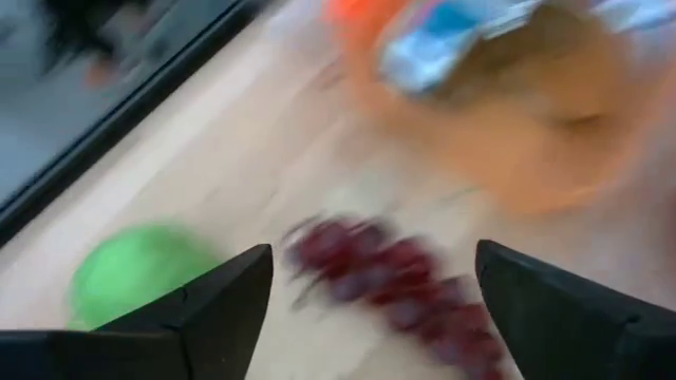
> Measure how far the green lime-like fruit near (132,268) and the surface at (537,130) are from each other. In m, please.
0.293 metres
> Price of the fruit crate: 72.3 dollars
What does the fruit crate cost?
72.3 dollars
> From the surface at (567,240), how far is the surface at (191,185)? In m, please.
0.292 metres
> From this vantage point, how far off is the green lime-like fruit near (132,268)? In m, please.
0.196 metres
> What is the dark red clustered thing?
a bunch of grapes
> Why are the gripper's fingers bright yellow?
They aren't yellow; the gripper's fingers are black.
> Estimate depth: the surface at (551,305). In m, please.
0.072 metres
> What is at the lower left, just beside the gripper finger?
It is a smooth, rounded green object, blurry in the photo.
